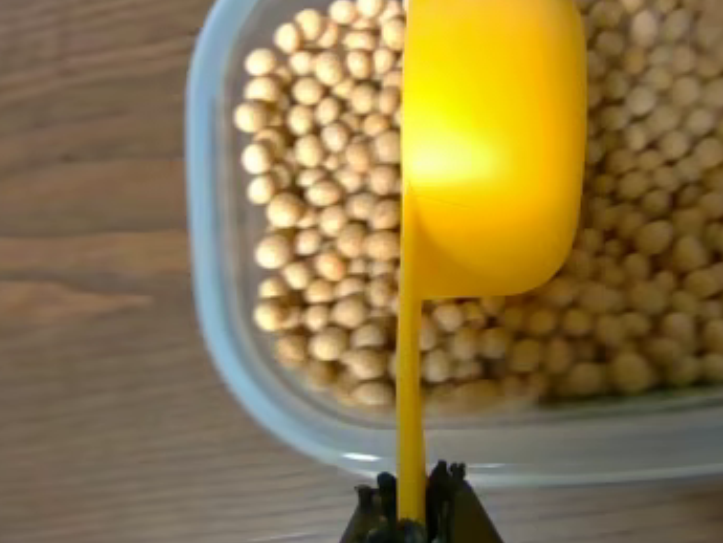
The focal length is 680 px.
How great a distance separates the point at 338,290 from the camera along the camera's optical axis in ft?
0.456

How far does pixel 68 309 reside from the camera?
0.744ft

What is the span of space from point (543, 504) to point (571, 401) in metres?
0.064

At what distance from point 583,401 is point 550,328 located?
16 mm

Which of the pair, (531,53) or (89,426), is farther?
(89,426)

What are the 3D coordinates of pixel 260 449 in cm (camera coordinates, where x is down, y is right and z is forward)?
(5.3, -3.0, 20.3)

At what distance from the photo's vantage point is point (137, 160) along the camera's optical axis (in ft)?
0.755

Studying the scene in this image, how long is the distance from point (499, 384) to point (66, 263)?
16.0 centimetres

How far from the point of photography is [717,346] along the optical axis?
0.438 feet

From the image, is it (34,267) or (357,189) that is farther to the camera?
(34,267)

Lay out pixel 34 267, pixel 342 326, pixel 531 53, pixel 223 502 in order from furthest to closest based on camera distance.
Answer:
pixel 34 267 → pixel 223 502 → pixel 342 326 → pixel 531 53

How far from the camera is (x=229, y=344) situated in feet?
0.432

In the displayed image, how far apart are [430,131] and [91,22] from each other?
0.588ft

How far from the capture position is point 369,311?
0.138m

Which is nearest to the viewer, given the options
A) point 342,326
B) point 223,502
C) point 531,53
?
point 531,53

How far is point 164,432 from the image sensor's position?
211mm

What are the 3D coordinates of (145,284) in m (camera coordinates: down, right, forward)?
(0.004, -0.069, 0.221)

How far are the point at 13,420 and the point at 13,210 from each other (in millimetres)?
71

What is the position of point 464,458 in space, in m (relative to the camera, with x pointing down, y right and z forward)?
(0.034, 0.019, 0.120)

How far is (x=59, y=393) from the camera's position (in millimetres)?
222

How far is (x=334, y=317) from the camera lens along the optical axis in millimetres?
137
